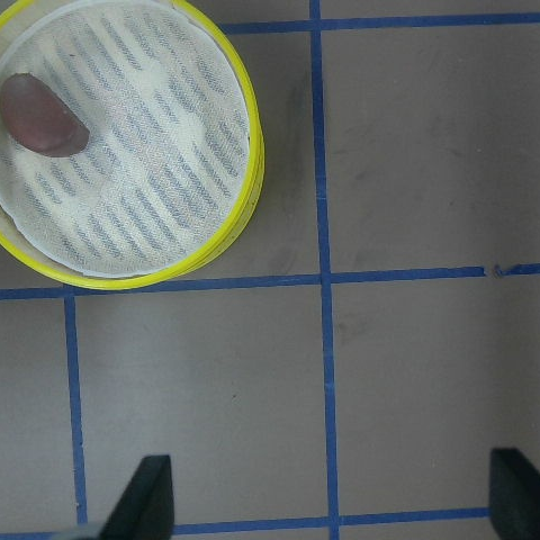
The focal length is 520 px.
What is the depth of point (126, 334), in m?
0.497
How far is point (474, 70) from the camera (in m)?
0.492
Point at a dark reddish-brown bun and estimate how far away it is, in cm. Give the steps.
Location: (42, 114)
Endpoints: (17, 142), (60, 99)
Apparent size = √((60 − 17)² + (142 − 99)²) = 61 px
Actual size ≈ 4.3 cm
Distance = focal length × actual size ÷ apparent size = 520 × 4.3 ÷ 61 = 36.7 cm
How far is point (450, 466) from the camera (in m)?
0.513
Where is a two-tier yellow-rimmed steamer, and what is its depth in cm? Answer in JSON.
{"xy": [251, 146], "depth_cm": 37.2}
